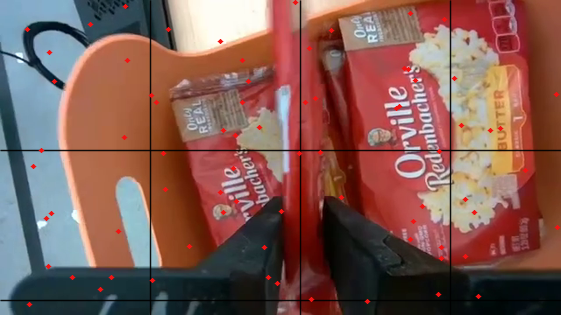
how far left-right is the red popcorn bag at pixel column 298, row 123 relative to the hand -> left: 0.5 cm
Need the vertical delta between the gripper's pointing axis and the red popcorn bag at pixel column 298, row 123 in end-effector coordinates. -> up: 3.5 cm
